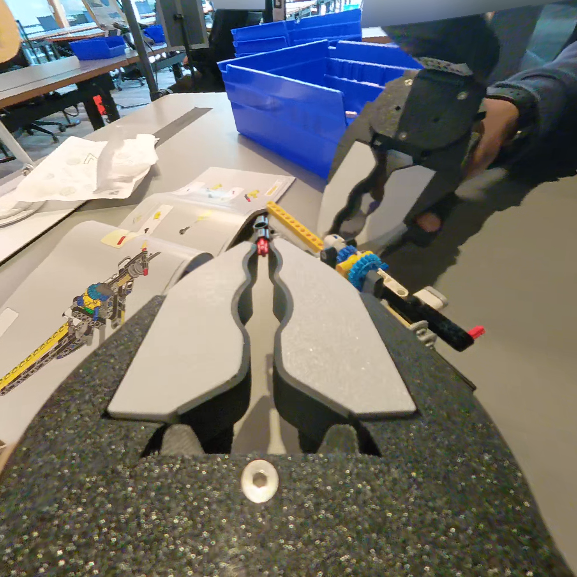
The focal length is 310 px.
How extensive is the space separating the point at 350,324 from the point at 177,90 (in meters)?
2.565

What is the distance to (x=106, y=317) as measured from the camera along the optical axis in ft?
0.679

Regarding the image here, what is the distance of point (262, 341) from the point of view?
217 millimetres

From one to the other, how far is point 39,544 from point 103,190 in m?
0.416

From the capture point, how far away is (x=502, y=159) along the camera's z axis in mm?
316

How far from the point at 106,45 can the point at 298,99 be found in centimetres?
239.6

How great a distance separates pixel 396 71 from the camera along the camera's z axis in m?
0.442

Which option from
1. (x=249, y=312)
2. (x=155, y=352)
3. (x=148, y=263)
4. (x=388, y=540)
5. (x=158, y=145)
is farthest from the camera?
(x=158, y=145)

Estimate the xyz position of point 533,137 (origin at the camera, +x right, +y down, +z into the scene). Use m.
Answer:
(0.221, -0.140, 0.297)

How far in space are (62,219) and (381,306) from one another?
390 mm

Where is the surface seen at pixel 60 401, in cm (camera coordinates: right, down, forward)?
(-4.8, 2.3, 6.4)

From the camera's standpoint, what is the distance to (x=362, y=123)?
0.819ft

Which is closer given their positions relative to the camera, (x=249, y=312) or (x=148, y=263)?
(x=249, y=312)

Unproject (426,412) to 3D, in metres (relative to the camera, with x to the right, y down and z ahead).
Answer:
(0.027, 0.025, 0.068)

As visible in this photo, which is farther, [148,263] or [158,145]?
[158,145]

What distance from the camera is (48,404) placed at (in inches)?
2.48

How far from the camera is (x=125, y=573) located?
42 millimetres

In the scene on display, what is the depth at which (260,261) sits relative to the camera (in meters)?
0.275

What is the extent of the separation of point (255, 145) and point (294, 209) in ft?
0.663

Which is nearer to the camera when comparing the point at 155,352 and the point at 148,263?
the point at 155,352

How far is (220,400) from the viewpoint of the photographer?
7.0 centimetres

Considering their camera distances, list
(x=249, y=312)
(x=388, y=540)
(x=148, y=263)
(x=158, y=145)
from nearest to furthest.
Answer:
1. (x=388, y=540)
2. (x=249, y=312)
3. (x=148, y=263)
4. (x=158, y=145)

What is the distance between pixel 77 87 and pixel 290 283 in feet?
7.875
